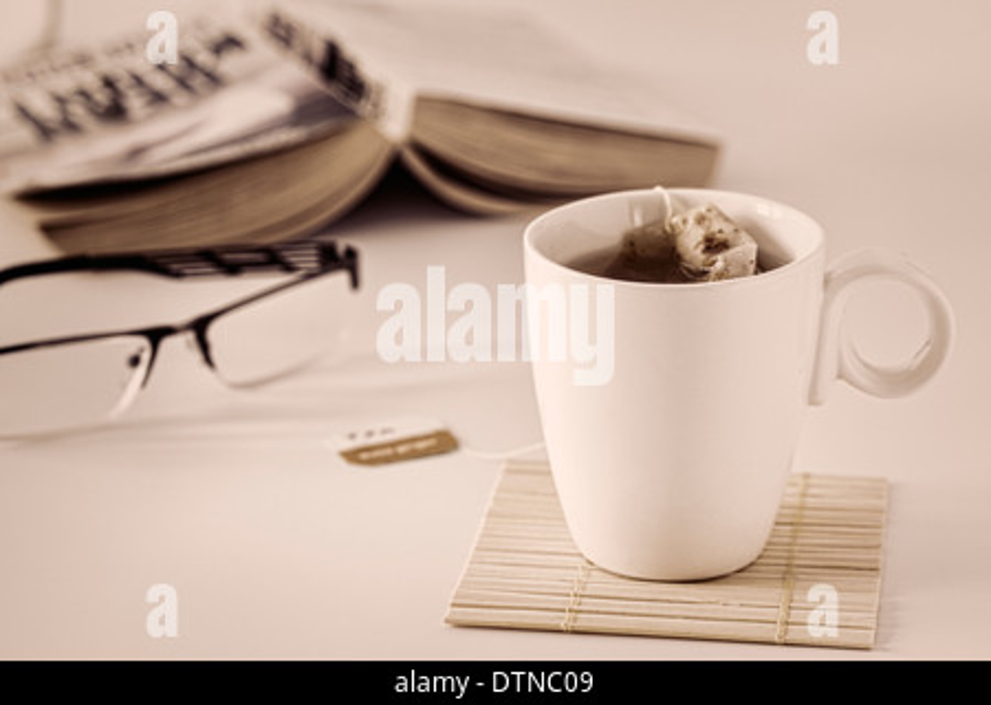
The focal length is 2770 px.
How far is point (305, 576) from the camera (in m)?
0.825
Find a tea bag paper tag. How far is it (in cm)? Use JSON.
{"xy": [393, 441], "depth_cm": 91.5}
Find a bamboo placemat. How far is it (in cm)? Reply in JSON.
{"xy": [725, 609], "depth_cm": 78.9}
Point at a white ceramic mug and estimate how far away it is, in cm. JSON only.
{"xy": [701, 384], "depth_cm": 77.2}
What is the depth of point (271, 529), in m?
0.856
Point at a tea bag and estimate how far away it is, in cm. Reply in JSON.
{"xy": [712, 245], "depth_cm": 78.6}
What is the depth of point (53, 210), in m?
1.096
